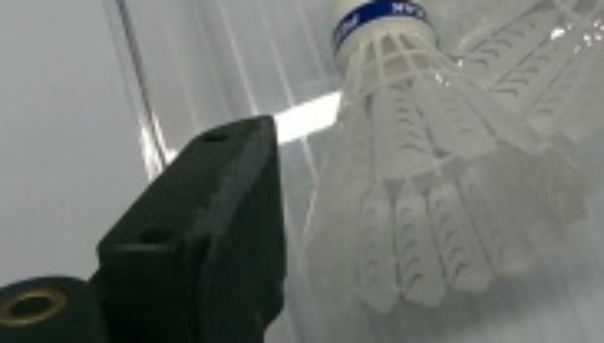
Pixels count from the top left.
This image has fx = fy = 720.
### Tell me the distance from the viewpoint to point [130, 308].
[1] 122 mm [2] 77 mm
2

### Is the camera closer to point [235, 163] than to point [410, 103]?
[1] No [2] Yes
2

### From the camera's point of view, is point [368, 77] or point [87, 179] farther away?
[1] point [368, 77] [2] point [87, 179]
2

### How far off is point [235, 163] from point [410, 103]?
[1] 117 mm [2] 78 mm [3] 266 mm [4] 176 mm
2

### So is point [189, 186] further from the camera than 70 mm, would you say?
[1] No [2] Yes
2

